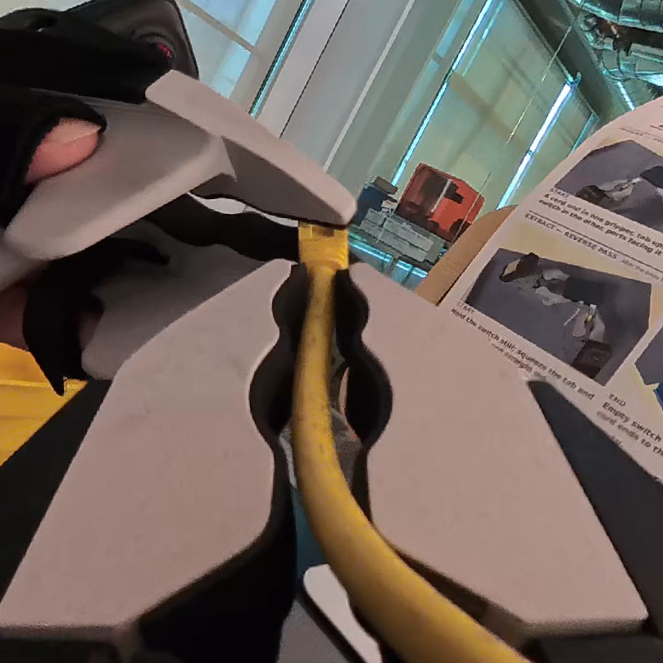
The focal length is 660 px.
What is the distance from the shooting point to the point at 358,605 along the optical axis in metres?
0.069

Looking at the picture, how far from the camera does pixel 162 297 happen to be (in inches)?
6.90

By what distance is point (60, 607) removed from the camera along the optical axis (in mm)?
67

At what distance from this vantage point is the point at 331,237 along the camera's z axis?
148 millimetres

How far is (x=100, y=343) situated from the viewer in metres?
0.169
